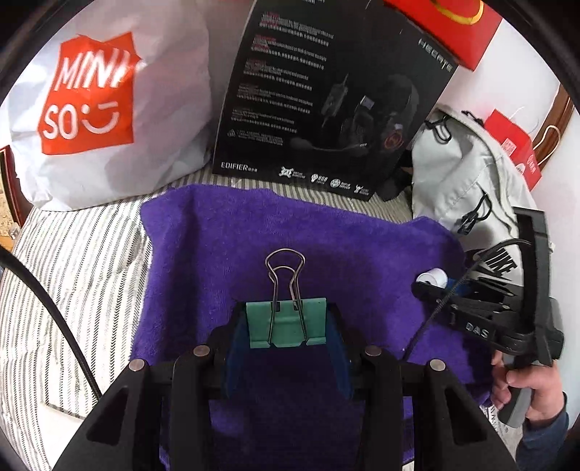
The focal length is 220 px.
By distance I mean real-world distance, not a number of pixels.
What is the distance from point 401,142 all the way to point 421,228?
10.9cm

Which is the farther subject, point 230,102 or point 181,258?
point 230,102

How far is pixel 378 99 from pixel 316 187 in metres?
0.130

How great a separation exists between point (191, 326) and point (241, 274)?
5.4 cm

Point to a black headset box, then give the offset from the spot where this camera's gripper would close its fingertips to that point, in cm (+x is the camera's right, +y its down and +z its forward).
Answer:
(319, 101), offset (3.1, -17.3, 3.9)

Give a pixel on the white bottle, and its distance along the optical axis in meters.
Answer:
(433, 277), 0.198 meters

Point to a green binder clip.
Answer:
[286,324]

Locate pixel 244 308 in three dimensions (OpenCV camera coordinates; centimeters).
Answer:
(-2.1, 2.9, 10.8)

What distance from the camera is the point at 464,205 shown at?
213mm

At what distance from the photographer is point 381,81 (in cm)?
15.0

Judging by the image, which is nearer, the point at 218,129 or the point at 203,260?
the point at 203,260

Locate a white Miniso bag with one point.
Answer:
[102, 109]

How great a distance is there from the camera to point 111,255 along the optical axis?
139 millimetres

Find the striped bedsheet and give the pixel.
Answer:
[73, 290]

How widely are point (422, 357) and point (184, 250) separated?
22.3cm

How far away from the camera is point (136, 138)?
0.112 m

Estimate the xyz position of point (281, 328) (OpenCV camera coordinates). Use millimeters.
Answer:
(-3, 40, 111)

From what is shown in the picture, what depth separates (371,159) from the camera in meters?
0.230

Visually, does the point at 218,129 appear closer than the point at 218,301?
No

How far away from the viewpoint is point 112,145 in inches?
4.02

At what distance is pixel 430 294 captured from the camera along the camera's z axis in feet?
0.609

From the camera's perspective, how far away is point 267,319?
0.110 meters

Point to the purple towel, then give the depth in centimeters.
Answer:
(236,232), 16.9 centimeters
